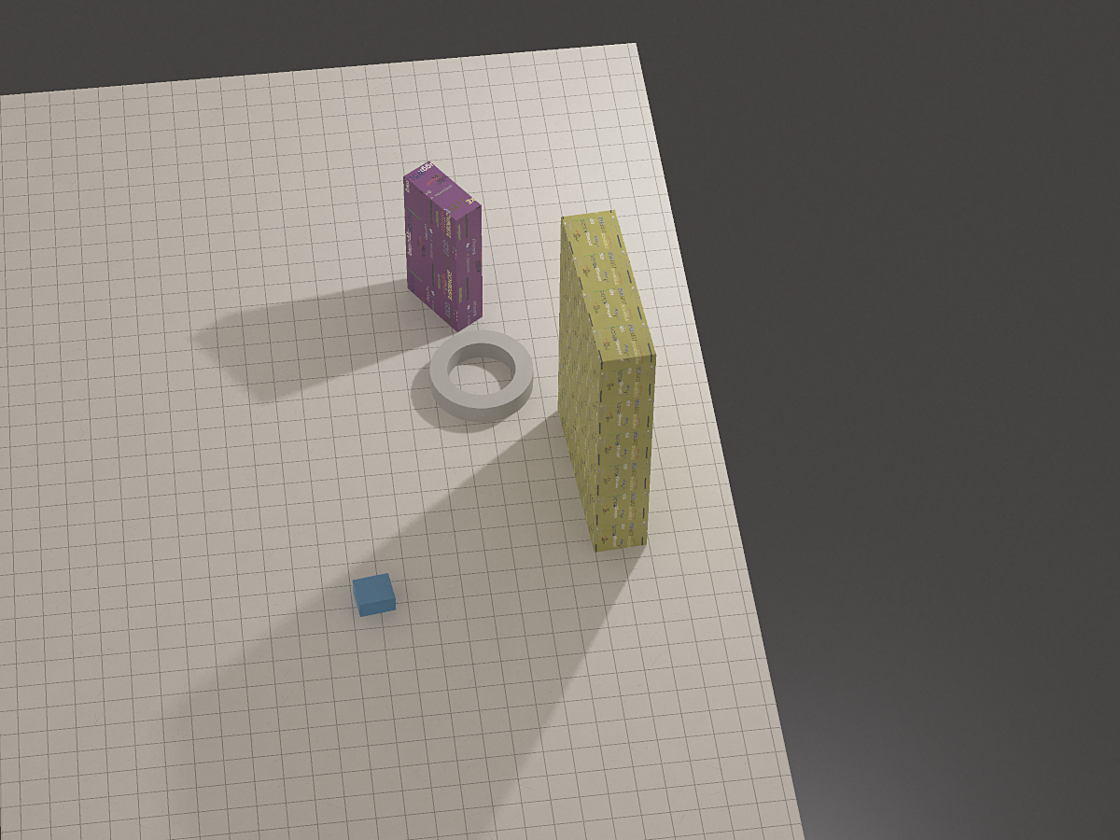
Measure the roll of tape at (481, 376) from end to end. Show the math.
Actual size ≈ 11.2 cm
Opposite edges: (430, 376), (532, 376)
Apparent size = 532 - 430 = 102 px
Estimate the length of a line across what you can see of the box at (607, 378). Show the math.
Actual size ≈ 36.8 cm
Opposite edges: (607, 211), (607, 550)
Apparent size = 550 - 211 = 339 px
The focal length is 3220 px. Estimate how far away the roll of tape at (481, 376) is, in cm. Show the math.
Depth = focal length * actual size / apparent size = 3220 * 11.2 / 102 = 353.6 cm
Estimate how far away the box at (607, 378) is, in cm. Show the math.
Depth = focal length * actual size / apparent size = 3220 * 36.8 / 339 = 349.5 cm
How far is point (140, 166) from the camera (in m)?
3.796
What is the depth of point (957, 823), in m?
3.969
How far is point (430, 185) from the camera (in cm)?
352.6
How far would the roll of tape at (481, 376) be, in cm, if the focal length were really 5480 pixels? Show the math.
Depth = focal length * actual size / apparent size = 5480 * 11.2 / 102 = 601.7 cm
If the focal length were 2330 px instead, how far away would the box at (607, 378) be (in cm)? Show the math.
Depth = focal length * actual size / apparent size = 2330 * 36.8 / 339 = 252.9 cm
